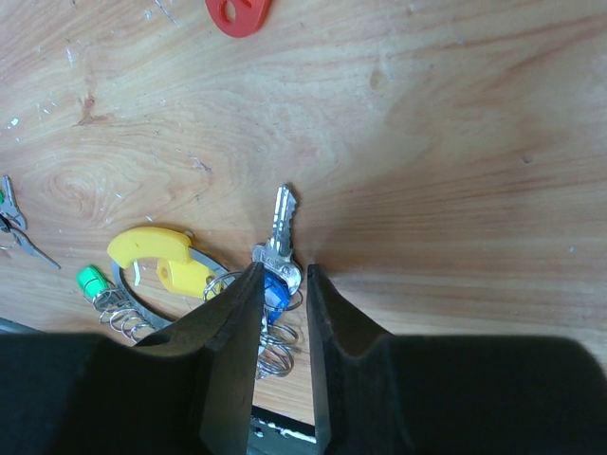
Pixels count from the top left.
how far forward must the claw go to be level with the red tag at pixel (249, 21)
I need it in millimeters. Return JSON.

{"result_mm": 31}

